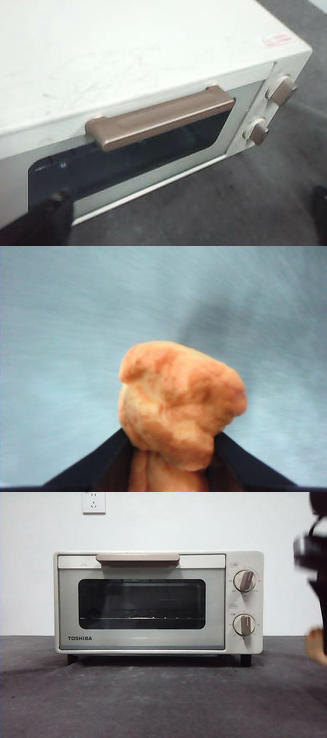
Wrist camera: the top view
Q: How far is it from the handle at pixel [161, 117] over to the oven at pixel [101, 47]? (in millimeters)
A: 82 mm or so.
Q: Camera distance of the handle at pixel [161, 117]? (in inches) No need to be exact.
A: About 12 in from the camera.
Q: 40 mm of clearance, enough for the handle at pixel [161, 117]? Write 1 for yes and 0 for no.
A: 1
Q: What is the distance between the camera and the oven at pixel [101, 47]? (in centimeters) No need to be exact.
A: It's about 33 cm away.
